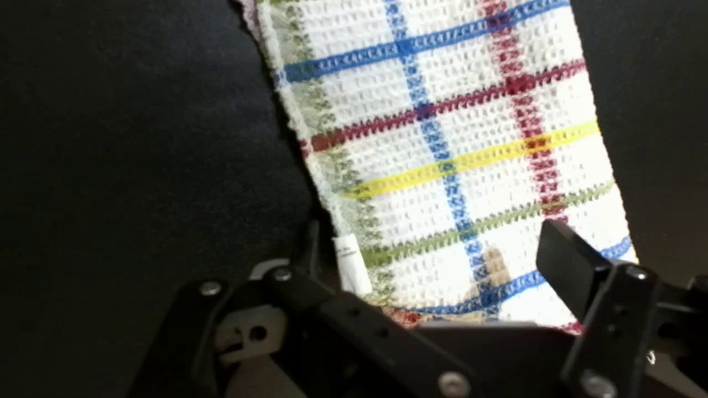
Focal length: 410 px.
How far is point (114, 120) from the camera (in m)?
0.15
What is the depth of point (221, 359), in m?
0.11
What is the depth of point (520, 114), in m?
0.18
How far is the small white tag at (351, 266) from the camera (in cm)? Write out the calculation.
True span ≈ 1.1 cm
Edge pixels: (338, 271), (364, 262)
Span in the image = sqrt((364 - 338)^2 + (271 - 262)^2) = 28 px
Distance from the camera = focal length * true span / span in the image = 410 * 1.1 / 28 = 16.1 cm
